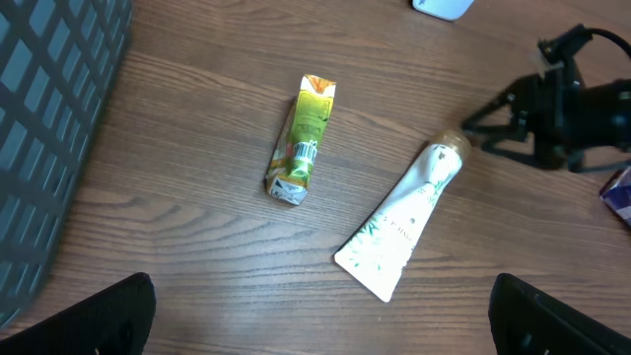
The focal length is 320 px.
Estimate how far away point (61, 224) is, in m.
0.26
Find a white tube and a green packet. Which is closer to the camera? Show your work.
White tube: pixel (373, 255), depth ≈ 35.2 cm
Green packet: pixel (288, 177), depth ≈ 31.0 cm
Comparison: 31.0 < 35.2
Answer: green packet
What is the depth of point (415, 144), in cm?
42.5
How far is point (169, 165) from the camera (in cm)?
33.3
